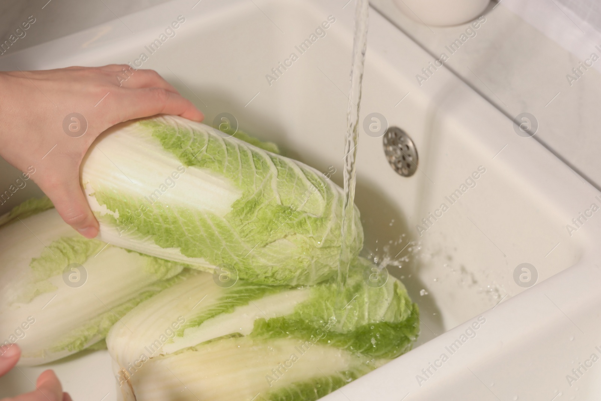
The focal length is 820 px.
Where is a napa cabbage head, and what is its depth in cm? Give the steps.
Position in the image: (214, 202)
Endpoints: (84, 162), (360, 246)
Size in the image = √((360 − 84)² + (246 − 162)²) = 288 px
Physical size ≈ 22.0 cm
Distance from the camera = focal length × physical size ÷ size in the image = 820 × 22.0 ÷ 288 = 62.6 cm
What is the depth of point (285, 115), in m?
0.81
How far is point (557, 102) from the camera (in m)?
0.66
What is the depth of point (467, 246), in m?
0.67
